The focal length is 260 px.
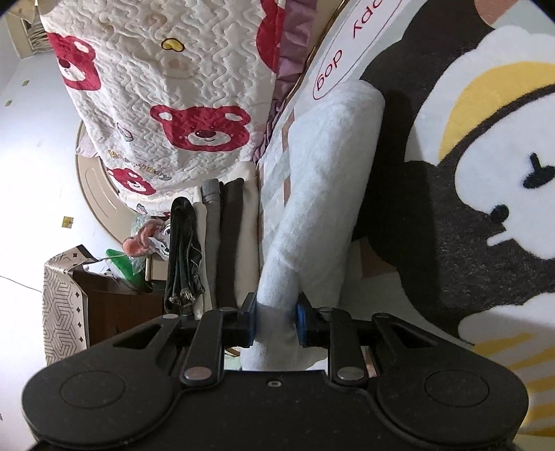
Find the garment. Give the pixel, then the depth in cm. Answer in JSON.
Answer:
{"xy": [322, 193], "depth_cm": 13.7}

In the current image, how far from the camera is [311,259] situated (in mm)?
131

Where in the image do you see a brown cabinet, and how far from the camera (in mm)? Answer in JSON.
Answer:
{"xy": [114, 312], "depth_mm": 791}

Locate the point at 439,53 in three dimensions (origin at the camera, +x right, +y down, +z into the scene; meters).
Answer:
(0.128, -0.144, 0.129)

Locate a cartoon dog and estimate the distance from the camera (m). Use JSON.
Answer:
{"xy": [486, 173], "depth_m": 0.110}

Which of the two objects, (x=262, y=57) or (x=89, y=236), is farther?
(x=89, y=236)

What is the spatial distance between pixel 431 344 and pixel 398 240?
0.135 meters

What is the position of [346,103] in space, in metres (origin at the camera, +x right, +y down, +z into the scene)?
(0.045, -0.085, 0.142)

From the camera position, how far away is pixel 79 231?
1256 millimetres

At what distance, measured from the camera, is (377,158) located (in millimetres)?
215

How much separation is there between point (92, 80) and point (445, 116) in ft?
2.158

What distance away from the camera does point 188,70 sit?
0.400 meters

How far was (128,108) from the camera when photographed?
1.612 ft

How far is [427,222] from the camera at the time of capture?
0.521 ft

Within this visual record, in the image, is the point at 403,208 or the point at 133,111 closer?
the point at 403,208

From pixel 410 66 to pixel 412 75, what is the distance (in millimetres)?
10

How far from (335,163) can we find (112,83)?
55.9 cm

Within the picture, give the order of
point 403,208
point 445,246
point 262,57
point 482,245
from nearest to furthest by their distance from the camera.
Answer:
1. point 482,245
2. point 445,246
3. point 403,208
4. point 262,57

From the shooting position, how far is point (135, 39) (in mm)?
304

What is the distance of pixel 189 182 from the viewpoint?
86.8 centimetres
